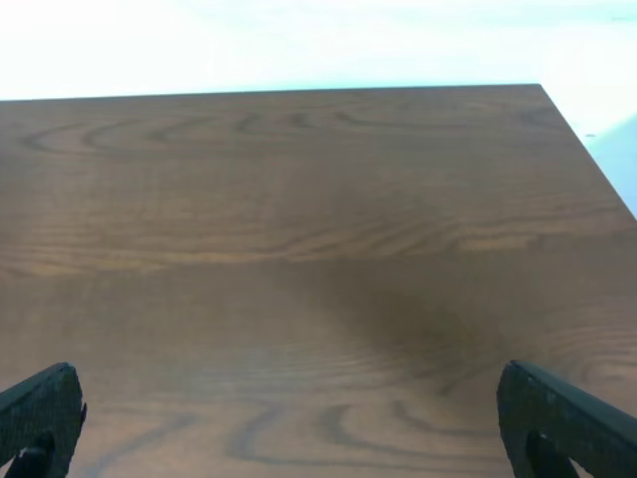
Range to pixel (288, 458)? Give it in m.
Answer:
0.418 metres
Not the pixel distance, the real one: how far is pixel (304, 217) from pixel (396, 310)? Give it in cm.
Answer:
17.3 centimetres
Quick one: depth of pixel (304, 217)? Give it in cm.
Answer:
58.8 centimetres
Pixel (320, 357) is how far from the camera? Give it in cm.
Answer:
47.9 centimetres
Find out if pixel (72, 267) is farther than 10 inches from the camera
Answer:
Yes
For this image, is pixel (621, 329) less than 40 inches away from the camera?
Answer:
Yes
